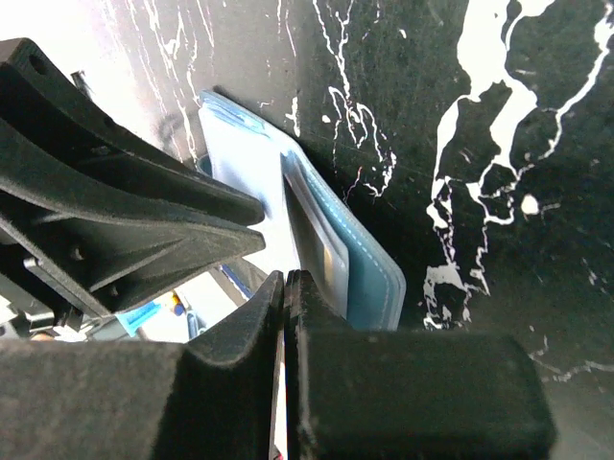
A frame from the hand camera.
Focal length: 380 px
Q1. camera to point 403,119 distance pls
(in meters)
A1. Around 0.104 m

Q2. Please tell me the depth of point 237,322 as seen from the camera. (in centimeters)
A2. Around 8.9 cm

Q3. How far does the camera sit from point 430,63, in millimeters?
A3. Around 90 mm

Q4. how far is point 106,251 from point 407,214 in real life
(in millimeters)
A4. Around 127 mm

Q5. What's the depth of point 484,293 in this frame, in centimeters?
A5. Around 11.0 cm

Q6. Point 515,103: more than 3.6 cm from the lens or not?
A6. Yes

